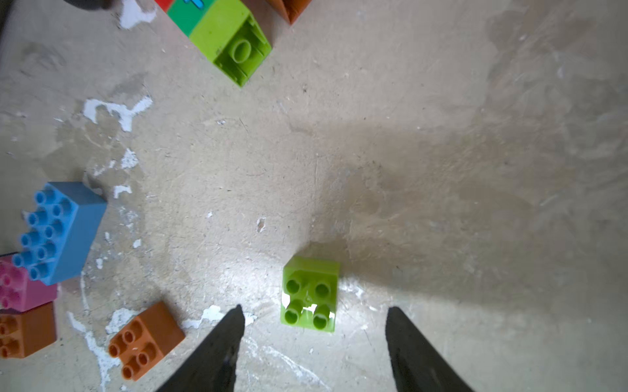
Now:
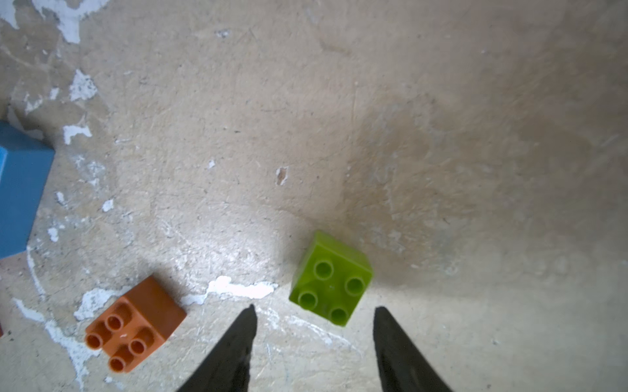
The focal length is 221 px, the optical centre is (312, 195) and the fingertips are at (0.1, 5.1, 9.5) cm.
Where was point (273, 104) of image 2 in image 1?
[255, 170]
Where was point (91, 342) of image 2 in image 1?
[112, 351]
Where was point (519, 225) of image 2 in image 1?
[470, 276]
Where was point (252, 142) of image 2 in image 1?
[239, 198]
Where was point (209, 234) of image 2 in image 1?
[205, 269]
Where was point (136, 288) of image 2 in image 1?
[149, 310]
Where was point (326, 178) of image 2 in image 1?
[295, 228]
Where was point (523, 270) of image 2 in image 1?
[480, 321]
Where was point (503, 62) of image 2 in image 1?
[436, 135]
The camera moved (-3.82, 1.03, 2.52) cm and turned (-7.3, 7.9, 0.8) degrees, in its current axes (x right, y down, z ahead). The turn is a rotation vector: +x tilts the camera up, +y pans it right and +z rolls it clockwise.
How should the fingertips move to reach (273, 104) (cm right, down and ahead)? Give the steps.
Match in image 1: (255, 170)
Lens distortion: small
With the camera's turn undone = (255, 170) rotated by (7.3, -7.9, -0.8) degrees = (219, 140)
Parallax in x = 219 − 273 = -54 px
Pixels from centre = 219 − 312 = -93 px
Depth = (focal length × move right − pixels from centre × move ahead) ÷ parallax = (221 × (-3.82) − (-93) × 2.52) ÷ (-54) = (-844.22 − (-234.36)) ÷ (-54) = -609.86 ÷ (-54) = 11.3 cm
Right of the camera ≈ -2.0 cm
Down from the camera ≈ -4.3 cm
From the fingertips = (right, down, depth) − fingertips = (-2.0, -4.3, 11.3) − (0.1, 5.1, 9.5) = (-2.1, -9.4, 1.8) cm
If I closed now, would that point be between the fingertips? no
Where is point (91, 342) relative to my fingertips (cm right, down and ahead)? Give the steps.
Match in image 1: (112, 351)
Lens distortion: small, but non-square pixels can throw off triangulation
Depth by eye ≈ 11.4 cm
Right of the camera ≈ -11.4 cm
Down from the camera ≈ 7.1 cm
From the fingertips = (right, down, depth) − fingertips = (-11.4, 7.1, 11.4) − (0.1, 5.1, 9.5) = (-11.5, 2.0, 1.9) cm
If I closed now, would that point be between the fingertips? no
